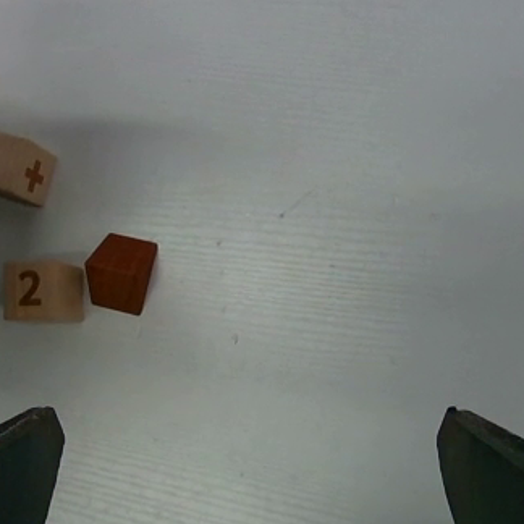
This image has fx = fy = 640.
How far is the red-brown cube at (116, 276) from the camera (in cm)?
34.2
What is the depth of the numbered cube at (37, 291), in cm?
32.0
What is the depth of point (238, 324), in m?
0.33
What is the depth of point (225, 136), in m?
0.34
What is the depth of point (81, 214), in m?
0.35
